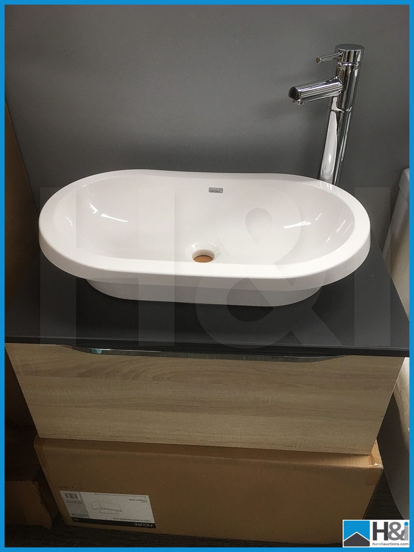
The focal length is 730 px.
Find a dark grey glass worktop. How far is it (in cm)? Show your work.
Pixel: (212, 327)
Opposite edges: (5, 316), (406, 322)
Size in pixels = √((406 - 5)² + (322 - 316)²) = 401 px
Actual size ≈ 71.0 cm
Distance = focal length × actual size / size in pixels = 730 × 71.0 / 401 = 129.3 cm
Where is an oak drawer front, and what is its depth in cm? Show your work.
Pixel: (207, 398)
Opposite edges: (22, 390), (384, 407)
Size in pixels = √((384 - 22)² + (407 - 390)²) = 362 px
Actual size ≈ 66.3 cm
Distance = focal length × actual size / size in pixels = 730 × 66.3 / 362 = 133.7 cm
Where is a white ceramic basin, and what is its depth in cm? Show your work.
Pixel: (211, 223)
Opposite edges: (41, 232), (368, 241)
Size in pixels = √((368 - 41)² + (241 - 232)²) = 327 px
Actual size ≈ 65.0 cm
Distance = focal length × actual size / size in pixels = 730 × 65.0 / 327 = 145.1 cm
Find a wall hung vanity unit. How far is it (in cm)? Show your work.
Pixel: (213, 315)
Opposite edges: (6, 334), (392, 285)
Size in pixels = √((392 - 6)² + (334 - 285)²) = 389 px
Actual size ≈ 71.1 cm
Distance = focal length × actual size / size in pixels = 730 × 71.1 / 389 = 133.4 cm
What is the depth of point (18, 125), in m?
1.568
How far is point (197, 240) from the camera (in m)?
1.511
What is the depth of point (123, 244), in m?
1.468
